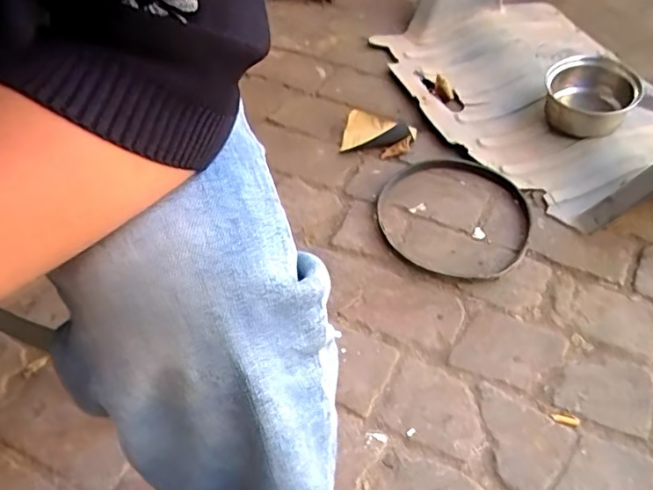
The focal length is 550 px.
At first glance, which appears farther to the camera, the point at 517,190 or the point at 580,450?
the point at 517,190

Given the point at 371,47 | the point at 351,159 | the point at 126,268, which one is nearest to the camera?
the point at 126,268

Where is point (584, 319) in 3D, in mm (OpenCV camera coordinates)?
(383, 112, 798)

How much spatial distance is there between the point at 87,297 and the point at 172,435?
3.22 inches

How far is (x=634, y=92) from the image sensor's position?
1.026 metres

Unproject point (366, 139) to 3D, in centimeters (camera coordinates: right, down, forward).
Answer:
(7.7, -19.9, 107.7)

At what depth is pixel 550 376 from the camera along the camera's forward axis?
730 millimetres

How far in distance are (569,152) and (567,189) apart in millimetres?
87

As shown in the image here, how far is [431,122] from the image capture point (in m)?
1.074

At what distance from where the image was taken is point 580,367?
742 millimetres

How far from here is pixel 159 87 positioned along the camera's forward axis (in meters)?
0.206

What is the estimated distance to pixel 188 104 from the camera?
21.6cm

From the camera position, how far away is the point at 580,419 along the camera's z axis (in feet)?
2.256

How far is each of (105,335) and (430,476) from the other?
0.520m

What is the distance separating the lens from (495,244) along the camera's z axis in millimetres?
901

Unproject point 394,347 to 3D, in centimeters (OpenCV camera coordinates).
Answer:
(9.6, 14.5, 76.4)

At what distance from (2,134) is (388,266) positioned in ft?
2.320

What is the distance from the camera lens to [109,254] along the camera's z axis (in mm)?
236

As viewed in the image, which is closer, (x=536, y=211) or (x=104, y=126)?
(x=104, y=126)

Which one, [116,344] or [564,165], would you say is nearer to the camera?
[116,344]

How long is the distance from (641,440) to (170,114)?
2.334 feet

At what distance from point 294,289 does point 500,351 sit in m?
0.582

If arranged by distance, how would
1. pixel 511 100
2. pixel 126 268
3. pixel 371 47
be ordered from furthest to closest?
pixel 371 47, pixel 511 100, pixel 126 268
